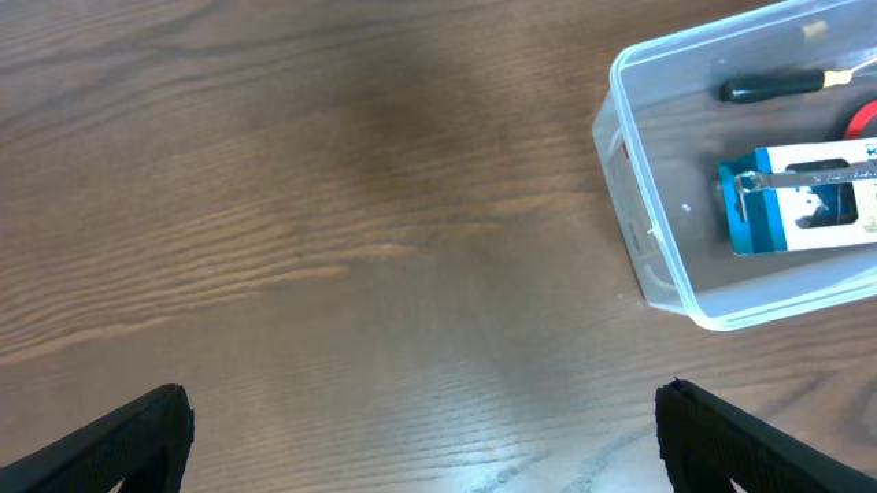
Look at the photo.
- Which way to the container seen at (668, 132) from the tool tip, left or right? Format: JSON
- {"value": "right"}
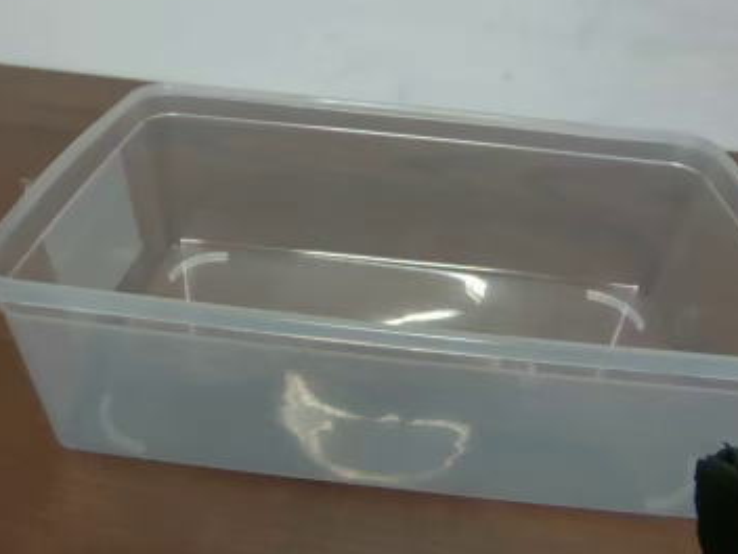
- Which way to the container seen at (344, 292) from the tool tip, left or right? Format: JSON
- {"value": "left"}
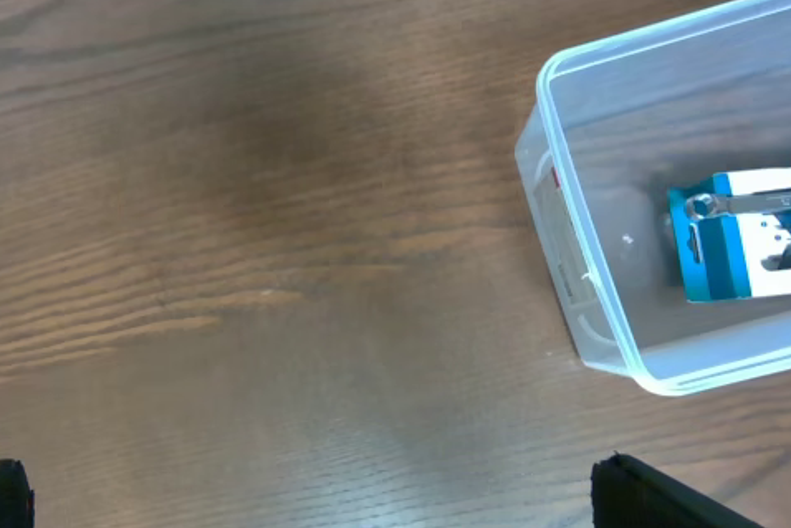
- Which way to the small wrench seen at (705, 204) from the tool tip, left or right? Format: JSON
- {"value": "right"}
